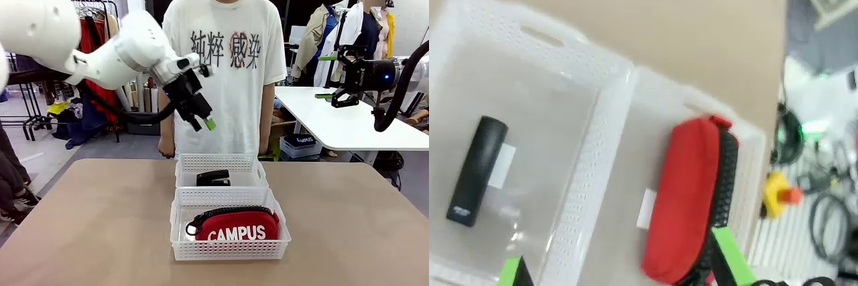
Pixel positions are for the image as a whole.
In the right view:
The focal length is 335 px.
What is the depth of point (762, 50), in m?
0.562
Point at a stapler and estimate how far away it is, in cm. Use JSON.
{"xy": [478, 170], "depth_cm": 32.0}
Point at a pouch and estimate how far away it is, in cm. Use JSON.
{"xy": [682, 206], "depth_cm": 38.1}
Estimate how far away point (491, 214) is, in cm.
35.5
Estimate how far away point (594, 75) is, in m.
0.396
